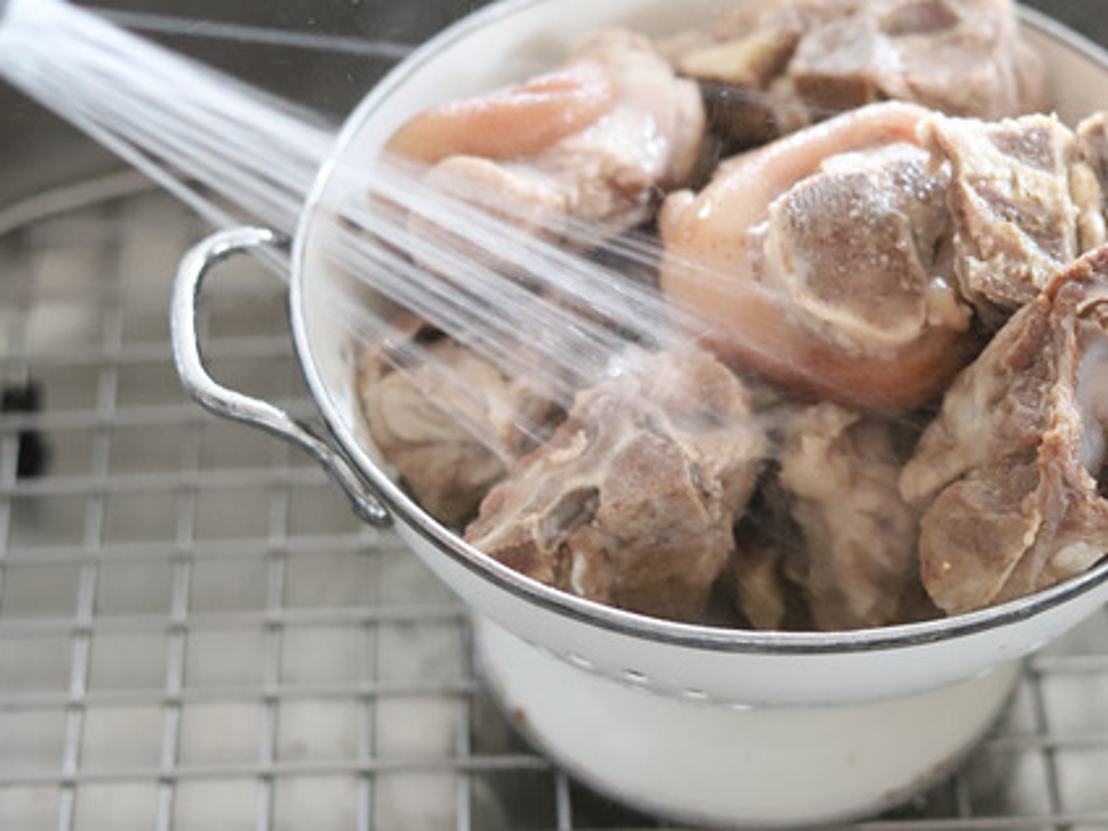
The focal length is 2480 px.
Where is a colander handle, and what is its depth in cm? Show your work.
Position in the image: (236, 398)
Opposite edges: (186, 254), (369, 523)
Apparent size = sqrt((369 - 186)**2 + (523 - 254)**2) = 325 px
True size ~ 7.6 cm
Distance from the camera = focal length * true size / apparent size = 2480 * 7.6 / 325 = 58.0 cm
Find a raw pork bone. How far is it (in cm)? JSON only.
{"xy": [1075, 432], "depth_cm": 54.1}
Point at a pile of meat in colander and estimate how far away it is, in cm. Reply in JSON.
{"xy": [837, 317], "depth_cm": 56.5}
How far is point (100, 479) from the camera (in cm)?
70.8
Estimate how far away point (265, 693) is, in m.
0.661
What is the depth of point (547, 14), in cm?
65.7
